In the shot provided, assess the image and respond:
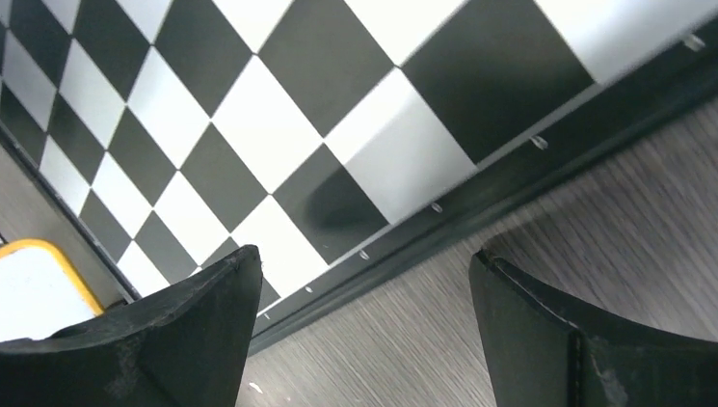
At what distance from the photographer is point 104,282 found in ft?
1.03

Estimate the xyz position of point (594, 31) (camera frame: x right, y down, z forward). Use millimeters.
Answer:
(59, -43, 102)

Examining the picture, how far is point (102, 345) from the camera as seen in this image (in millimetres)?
66

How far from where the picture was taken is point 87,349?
6.2 cm

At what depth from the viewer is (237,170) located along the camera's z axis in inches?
7.52

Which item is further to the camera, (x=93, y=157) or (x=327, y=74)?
(x=93, y=157)

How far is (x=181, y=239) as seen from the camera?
238mm

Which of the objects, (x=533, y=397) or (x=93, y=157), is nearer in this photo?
(x=533, y=397)

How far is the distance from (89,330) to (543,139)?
0.392ft

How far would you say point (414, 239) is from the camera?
0.516 ft

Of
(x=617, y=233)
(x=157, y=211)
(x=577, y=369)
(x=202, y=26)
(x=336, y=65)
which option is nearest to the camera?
(x=577, y=369)

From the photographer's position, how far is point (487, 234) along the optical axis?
142mm

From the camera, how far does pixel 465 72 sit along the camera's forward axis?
123mm

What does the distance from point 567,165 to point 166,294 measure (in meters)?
0.11

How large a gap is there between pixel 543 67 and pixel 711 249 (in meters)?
0.07

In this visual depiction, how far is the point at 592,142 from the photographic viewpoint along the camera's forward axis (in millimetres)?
113

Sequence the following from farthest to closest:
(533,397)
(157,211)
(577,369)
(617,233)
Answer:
(157,211), (617,233), (533,397), (577,369)

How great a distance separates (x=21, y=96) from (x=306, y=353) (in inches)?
9.31

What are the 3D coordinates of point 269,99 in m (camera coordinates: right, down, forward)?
(-0.035, -0.041, 0.165)

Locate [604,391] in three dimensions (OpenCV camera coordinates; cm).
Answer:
(3.9, 3.0, 6.4)

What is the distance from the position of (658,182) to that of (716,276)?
32 mm

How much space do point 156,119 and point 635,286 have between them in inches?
8.32
